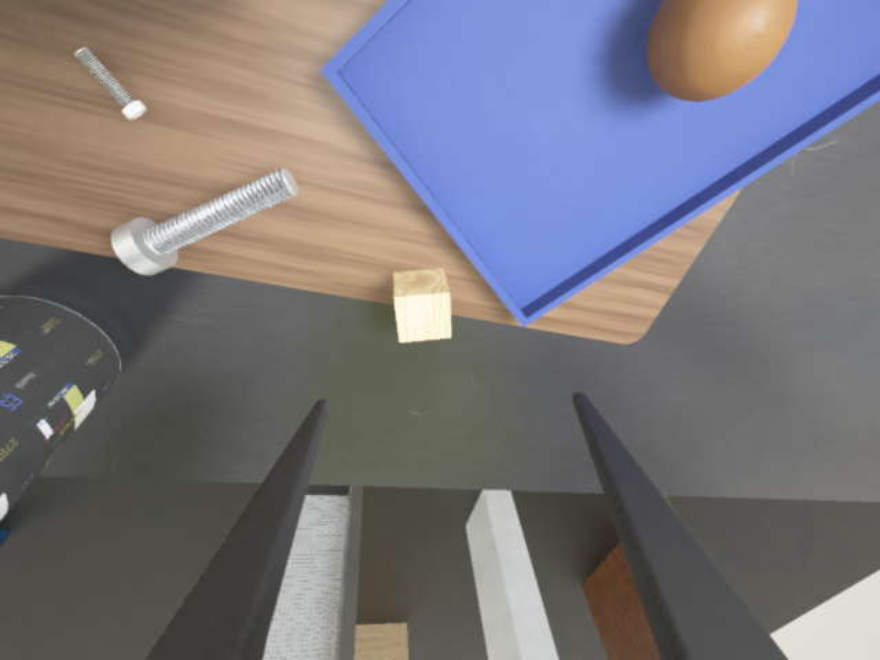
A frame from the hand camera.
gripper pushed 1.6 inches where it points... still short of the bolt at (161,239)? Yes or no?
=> yes
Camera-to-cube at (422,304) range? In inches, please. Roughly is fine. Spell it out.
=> seven inches
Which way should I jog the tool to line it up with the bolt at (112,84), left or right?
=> left
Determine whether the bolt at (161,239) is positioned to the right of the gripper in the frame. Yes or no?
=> no
